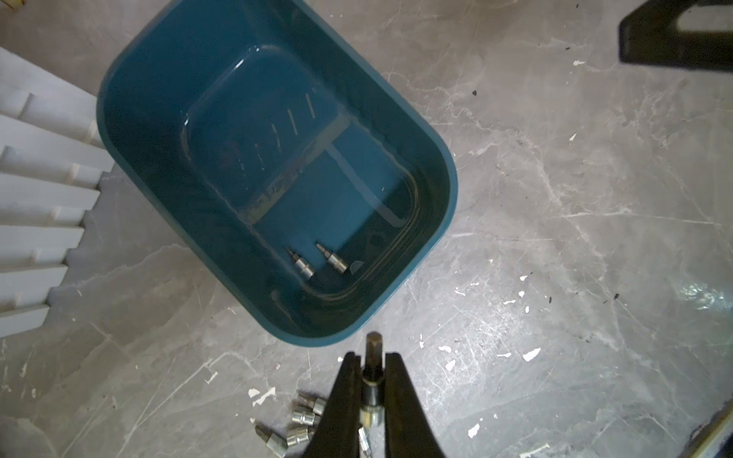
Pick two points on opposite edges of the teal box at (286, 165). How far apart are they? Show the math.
Actual size ~ 24.6 cm
Opposite edges: (147, 24), (402, 283)
Size in the image = sqrt((402 - 147)**2 + (283 - 24)**2) = 363 px
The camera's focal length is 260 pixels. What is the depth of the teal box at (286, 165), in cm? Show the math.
Depth = focal length * actual size / size in the image = 260 * 24.6 / 363 = 17.6 cm
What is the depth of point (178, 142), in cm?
23.2
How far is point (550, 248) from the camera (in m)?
0.232
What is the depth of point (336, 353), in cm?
22.9
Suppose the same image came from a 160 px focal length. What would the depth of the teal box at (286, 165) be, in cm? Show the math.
Depth = focal length * actual size / size in the image = 160 * 24.6 / 363 = 10.8 cm
